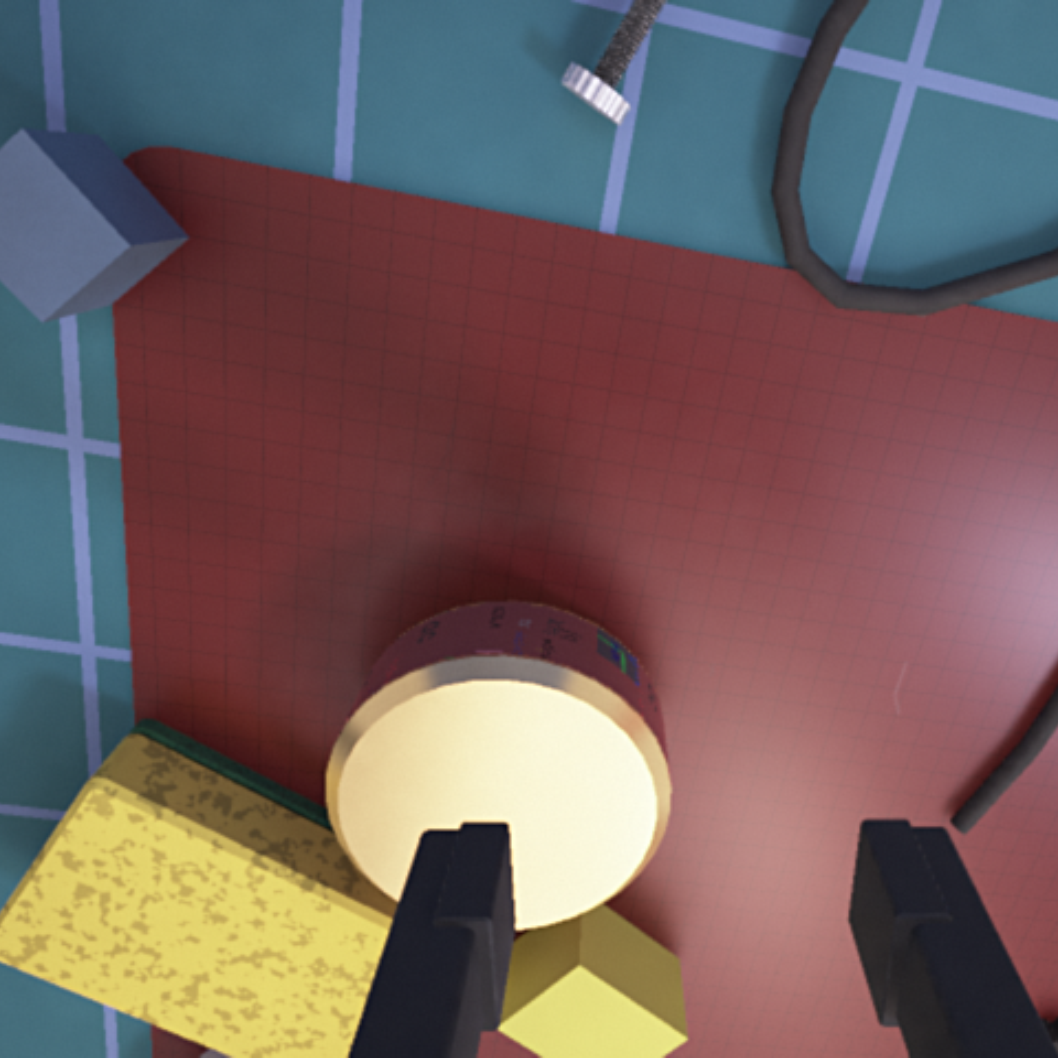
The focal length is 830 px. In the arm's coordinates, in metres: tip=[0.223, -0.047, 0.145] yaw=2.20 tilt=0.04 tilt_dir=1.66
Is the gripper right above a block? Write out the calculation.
Block: pixel (594, 990)
Spot straight below the gripper: (657, 646)
Gap right in the image ≈ -0.020 m
Gap up in the image ≈ -0.097 m
Image right, in the arm's axes = (cos(yaw), sin(yaw)) = (cos(2.20), sin(2.20)) = (-0.589, 0.808)
Image up, in the arm's axes = (-sin(yaw), cos(yaw)) = (-0.808, -0.589)
Move = gap right × image right + gap up × image up = -0.020 × (-0.589, 0.808) + (-0.097) × (-0.808, -0.589) = (0.090, 0.041) m
Goal = tip + move = (0.223, -0.047) + (0.090, 0.041) = (0.313, -0.006) m
Distance to move = √(0.090² + 0.041²) = 0.099 m
Lined up (within 0.02 m)? 0.099 ≥ 0.02, so no
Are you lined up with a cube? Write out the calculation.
Cube: pixel (60, 221)
Spot straight below the gripper: (657, 646)
Gap right in the image ≈ -0.115 m
Gap up in the image ≈ 0.110 m
Image right, in the arm's axes = (cos(yaw), sin(yaw)) = (cos(2.20), sin(2.20)) = (-0.589, 0.808)
Image up, in the arm's axes = (-sin(yaw), cos(yaw)) = (-0.808, -0.589)
Move = gap right × image right + gap up × image up = -0.115 × (-0.589, 0.808) + 0.110 × (-0.808, -0.589) = (-0.021, -0.158) m
Goal = tip + move = (0.223, -0.047) + (-0.021, -0.158) = (0.202, -0.205) m
Distance to move = √((-0.021)² + (-0.158)²) = 0.159 m
Lined up (within 0.02 m)? 0.159 ≥ 0.02, so no
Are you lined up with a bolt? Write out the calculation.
Bolt: pixel (613, 62)
Spot straight below the gripper: (657, 646)
Gap right in the image ≈ -0.011 m
Gap up in the image ≈ 0.139 m
Image right, in the arm's axes = (cos(yaw), sin(yaw)) = (cos(2.20), sin(2.20)) = (-0.589, 0.808)
Image up, in the arm's axes = (-sin(yaw), cos(yaw)) = (-0.808, -0.589)
Move = gap right × image right + gap up × image up = -0.011 × (-0.589, 0.808) + 0.139 × (-0.808, -0.589) = (-0.106, -0.091) m
Goal = tip + move = (0.223, -0.047) + (-0.106, -0.091) = (0.117, -0.138) m
Distance to move = √((-0.106)² + (-0.091)²) = 0.140 m
Lined up (within 0.02 m)? 0.140 ≥ 0.02, so no
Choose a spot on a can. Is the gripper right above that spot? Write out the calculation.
Can: pixel (508, 750)
Spot straight below the gripper: (657, 646)
Gap right in the image ≈ -0.038 m
Gap up in the image ≈ -0.006 m
Image right, in the arm's axes = (cos(yaw), sin(yaw)) = (cos(2.20), sin(2.20)) = (-0.589, 0.808)
Image up, in the arm's axes = (-sin(yaw), cos(yaw)) = (-0.808, -0.589)
Move = gap right × image right + gap up × image up = -0.038 × (-0.589, 0.808) + (-0.006) × (-0.808, -0.589) = (0.027, -0.027) m
Goal = tip + move = (0.223, -0.047) + (0.027, -0.027) = (0.250, -0.074) m
Distance to move = √(0.027² + (-0.027)²) = 0.038 m
Lined up (within 0.02 m)? 0.038 ≥ 0.02, so no
